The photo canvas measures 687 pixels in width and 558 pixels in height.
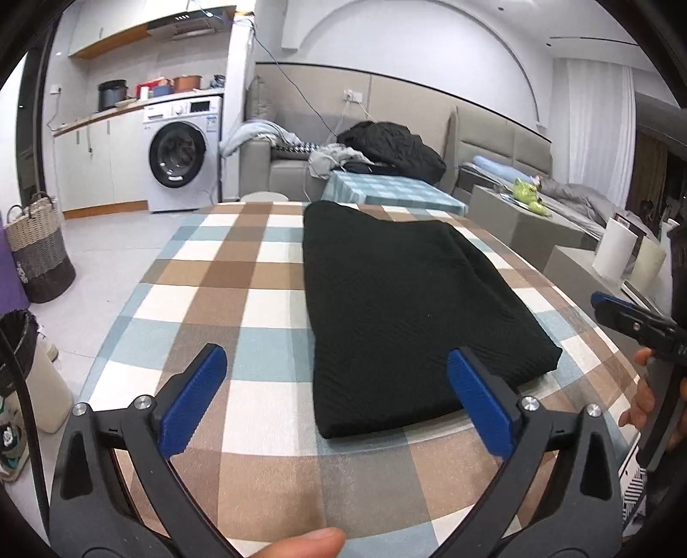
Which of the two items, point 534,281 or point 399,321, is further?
point 534,281

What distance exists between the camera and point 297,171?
6.576 feet

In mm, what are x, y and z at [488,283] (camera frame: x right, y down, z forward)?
(270, 17, 397)

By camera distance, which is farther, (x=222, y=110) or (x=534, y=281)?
(x=222, y=110)

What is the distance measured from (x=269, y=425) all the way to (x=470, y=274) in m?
0.387

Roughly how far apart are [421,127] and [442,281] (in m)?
3.178

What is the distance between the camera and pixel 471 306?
0.338 m

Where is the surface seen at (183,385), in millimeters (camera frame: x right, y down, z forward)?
(-52, 40, 77)

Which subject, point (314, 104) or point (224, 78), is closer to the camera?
point (224, 78)

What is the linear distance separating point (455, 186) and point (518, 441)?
365.9 centimetres

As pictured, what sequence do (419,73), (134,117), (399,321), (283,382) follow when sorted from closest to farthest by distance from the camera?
1. (283,382)
2. (399,321)
3. (134,117)
4. (419,73)

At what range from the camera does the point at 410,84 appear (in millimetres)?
2535

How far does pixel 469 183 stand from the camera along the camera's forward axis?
2.801 m

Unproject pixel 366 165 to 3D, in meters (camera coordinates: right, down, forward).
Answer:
(0.277, -0.827, 1.896)

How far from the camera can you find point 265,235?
49.4 centimetres

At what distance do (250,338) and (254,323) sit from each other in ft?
0.076

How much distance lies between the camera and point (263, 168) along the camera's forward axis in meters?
1.964

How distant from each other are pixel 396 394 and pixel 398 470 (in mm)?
67

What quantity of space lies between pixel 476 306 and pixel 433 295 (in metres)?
0.068

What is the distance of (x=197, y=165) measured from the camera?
6.375ft

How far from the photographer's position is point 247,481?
5.50 inches

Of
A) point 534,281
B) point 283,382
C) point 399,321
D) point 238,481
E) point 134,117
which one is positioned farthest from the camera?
point 134,117

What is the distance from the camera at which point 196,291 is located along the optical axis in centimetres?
32.3
